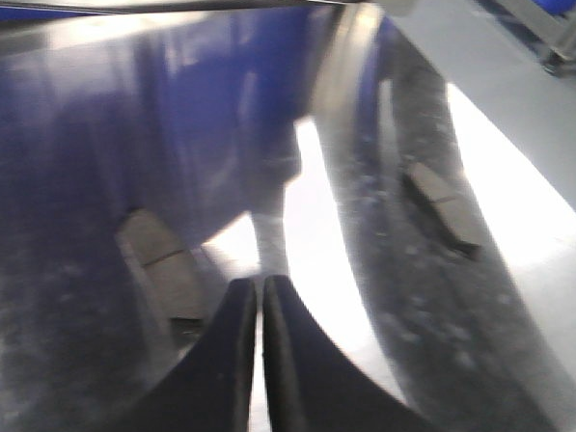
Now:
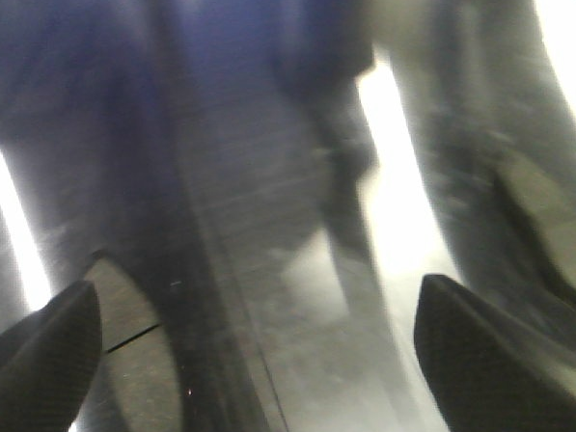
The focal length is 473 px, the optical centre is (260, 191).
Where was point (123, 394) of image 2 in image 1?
[157, 290]
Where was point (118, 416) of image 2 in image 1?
[154, 303]
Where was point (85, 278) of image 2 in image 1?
[127, 218]
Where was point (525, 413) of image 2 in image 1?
on the gripper
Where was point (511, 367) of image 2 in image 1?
on the gripper
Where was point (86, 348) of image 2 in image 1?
on the gripper
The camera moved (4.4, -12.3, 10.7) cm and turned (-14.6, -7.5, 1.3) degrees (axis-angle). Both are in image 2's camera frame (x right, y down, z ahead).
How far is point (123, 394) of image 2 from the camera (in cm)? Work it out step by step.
Match in image 1: (157, 290)
Lens distortion: small
Corrected for the turn = (157, 290) rotated by (14.6, 7.5, -1.3) degrees = (223, 169)
Shift in y = 169 - 394 = -225 px
Pixels from centre = 169 - 191 = -22 px
Depth = (focal length · move down - pixels from centre · move ahead) / shift = (473 · (-12.3) - (-22) · 10.7) / (-225) = (-5817.9 - (-235.4)) / (-225) = -5582.5 / (-225) = 24.8 cm
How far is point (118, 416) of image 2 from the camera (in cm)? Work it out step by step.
Match in image 1: (154, 303)
Lens distortion: small
Corrected for the turn = (154, 303) rotated by (14.6, 7.5, -1.3) degrees = (221, 181)
Shift in y = 181 - 416 = -235 px
Pixels from centre = 181 - 191 = -10 px
Depth = (focal length · move down - pixels from centre · move ahead) / shift = (473 · (-12.3) - (-10) · 10.7) / (-235) = (-5817.9 - (-107)) / (-235) = -5710.9 / (-235) = 24.3 cm
